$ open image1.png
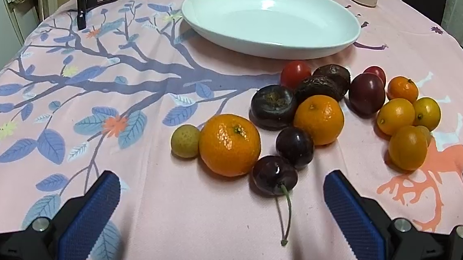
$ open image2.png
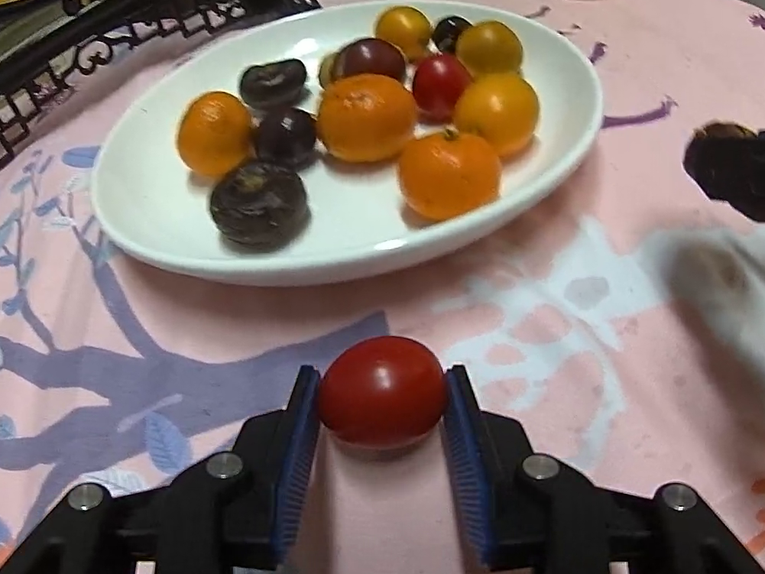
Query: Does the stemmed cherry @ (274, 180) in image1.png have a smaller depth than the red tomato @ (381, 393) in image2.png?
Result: no
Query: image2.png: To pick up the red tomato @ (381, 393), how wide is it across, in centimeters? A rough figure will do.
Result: 3 cm
